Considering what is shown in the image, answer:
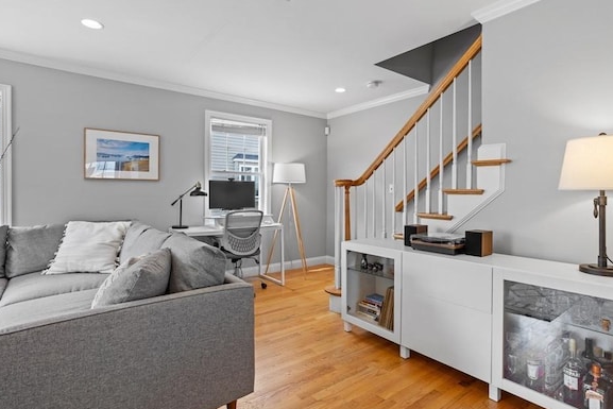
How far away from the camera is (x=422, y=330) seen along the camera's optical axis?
2192mm

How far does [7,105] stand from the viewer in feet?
10.4

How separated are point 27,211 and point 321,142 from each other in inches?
145

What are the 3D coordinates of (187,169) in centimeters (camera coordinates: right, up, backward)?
(-144, 42, -415)

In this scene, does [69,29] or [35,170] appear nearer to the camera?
[69,29]

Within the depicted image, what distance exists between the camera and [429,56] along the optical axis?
12.4 ft

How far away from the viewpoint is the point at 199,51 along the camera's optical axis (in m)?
3.06

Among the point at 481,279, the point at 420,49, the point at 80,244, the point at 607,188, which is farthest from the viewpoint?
the point at 420,49

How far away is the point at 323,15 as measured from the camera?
239cm

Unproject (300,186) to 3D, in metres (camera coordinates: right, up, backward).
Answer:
(-0.09, 0.27, -5.12)

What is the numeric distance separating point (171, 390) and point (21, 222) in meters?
2.80

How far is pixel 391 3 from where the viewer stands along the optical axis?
2235mm

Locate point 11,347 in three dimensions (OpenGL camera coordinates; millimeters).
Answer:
(-979, -476, -1163)

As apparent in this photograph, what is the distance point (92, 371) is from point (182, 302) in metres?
0.38

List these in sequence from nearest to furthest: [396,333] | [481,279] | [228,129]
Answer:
[481,279]
[396,333]
[228,129]

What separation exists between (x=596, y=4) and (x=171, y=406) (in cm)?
295

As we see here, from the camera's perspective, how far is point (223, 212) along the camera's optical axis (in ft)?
14.5

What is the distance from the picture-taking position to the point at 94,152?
3571 millimetres

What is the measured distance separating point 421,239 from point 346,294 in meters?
0.84

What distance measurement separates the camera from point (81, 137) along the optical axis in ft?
11.5

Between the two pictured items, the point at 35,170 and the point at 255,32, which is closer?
the point at 255,32

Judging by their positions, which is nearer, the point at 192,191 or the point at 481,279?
the point at 481,279

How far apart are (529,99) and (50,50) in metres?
3.90
